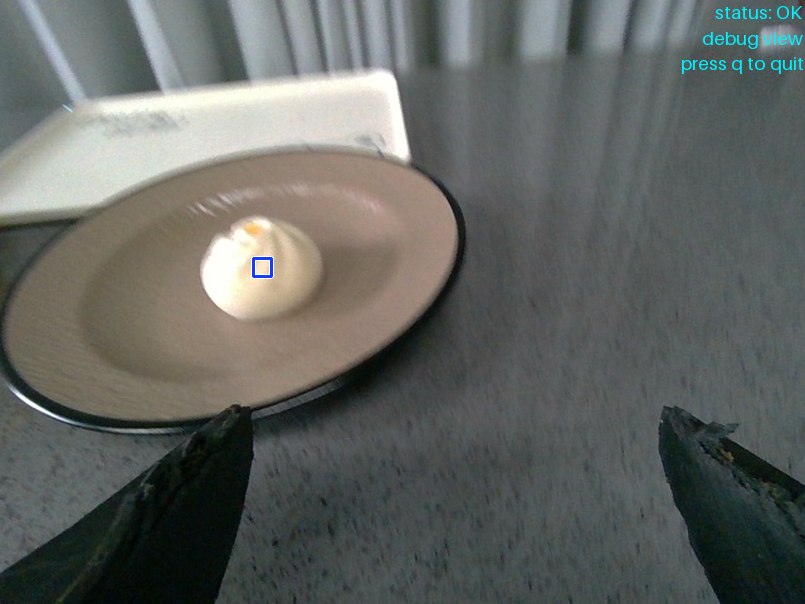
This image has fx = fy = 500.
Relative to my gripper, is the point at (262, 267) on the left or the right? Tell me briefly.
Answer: Left, as far as I can tell.
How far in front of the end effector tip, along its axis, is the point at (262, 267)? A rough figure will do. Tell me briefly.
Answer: Around 0.13 m forward.
